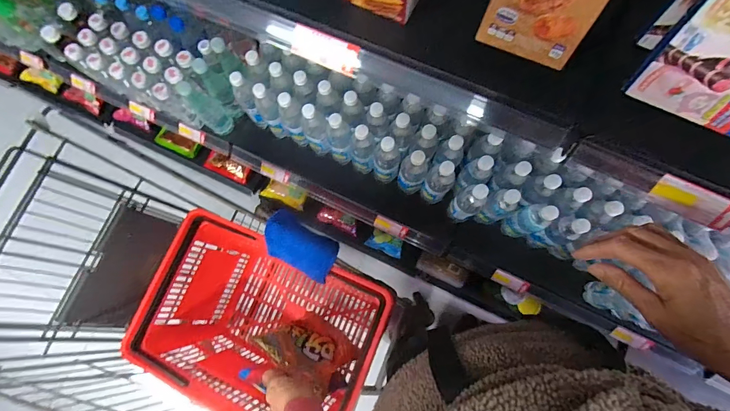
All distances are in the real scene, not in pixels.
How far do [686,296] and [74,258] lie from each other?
0.902 m

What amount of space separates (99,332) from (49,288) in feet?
0.521

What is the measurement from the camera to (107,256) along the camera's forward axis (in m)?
0.732

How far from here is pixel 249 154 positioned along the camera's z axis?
3.439ft

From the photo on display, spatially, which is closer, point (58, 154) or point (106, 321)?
point (58, 154)

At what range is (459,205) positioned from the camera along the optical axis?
0.834 meters

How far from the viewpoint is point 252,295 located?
35.85 inches

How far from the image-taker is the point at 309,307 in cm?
88.2

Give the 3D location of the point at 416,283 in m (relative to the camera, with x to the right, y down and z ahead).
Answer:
(0.186, 0.277, 1.261)

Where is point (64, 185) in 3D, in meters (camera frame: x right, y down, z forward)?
(-0.546, -0.036, 0.640)

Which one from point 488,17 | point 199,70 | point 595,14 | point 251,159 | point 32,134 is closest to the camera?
point 595,14

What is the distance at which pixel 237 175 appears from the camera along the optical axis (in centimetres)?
126.3

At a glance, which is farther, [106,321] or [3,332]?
[106,321]

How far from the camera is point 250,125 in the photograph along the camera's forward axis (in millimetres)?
1008

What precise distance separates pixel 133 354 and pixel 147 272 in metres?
0.191

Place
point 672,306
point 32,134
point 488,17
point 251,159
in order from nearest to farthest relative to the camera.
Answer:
point 672,306
point 488,17
point 32,134
point 251,159

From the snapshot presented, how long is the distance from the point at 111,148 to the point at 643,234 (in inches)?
33.63

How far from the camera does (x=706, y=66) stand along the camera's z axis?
356 millimetres

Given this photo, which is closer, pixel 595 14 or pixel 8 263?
pixel 595 14

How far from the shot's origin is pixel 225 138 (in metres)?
1.026

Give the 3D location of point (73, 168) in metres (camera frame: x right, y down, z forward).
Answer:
(-0.535, -0.068, 0.646)

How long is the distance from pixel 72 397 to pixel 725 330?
901mm

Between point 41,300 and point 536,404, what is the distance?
816mm
